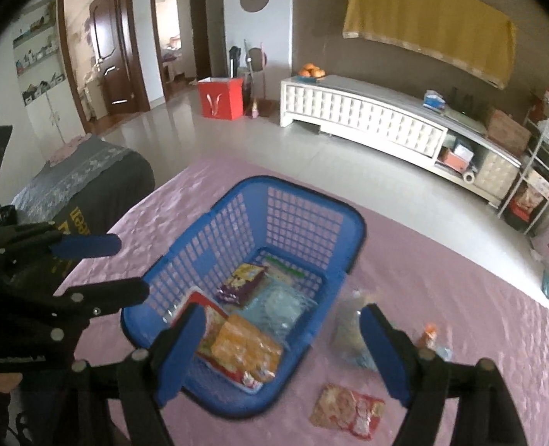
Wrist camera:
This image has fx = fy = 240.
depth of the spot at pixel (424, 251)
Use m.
0.381 m.
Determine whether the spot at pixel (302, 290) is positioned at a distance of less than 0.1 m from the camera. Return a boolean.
False
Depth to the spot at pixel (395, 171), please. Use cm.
131.1 cm.
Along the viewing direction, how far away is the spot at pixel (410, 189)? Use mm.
1204 mm.
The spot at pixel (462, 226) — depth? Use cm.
101.4 cm.
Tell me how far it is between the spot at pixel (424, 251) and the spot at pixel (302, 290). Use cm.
25.0 cm.
